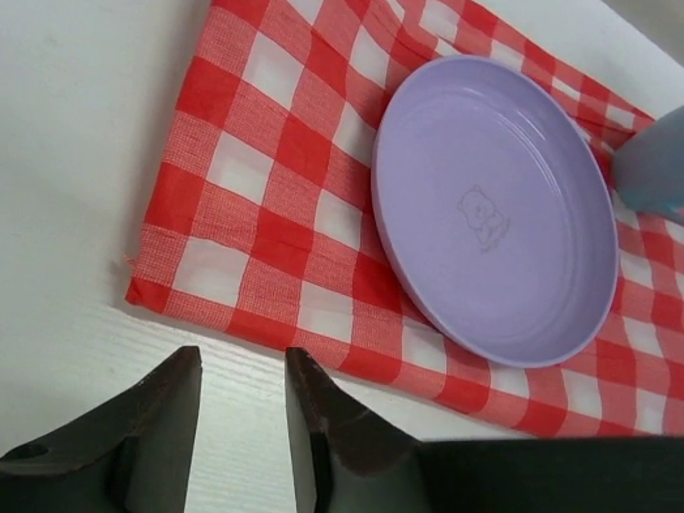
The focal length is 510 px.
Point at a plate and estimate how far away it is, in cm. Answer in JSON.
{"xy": [494, 213], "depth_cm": 33.5}
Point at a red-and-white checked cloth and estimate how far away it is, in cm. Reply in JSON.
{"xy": [261, 252], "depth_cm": 24.8}
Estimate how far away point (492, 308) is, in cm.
31.8
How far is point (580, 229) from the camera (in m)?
0.355
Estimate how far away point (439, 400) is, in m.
0.288
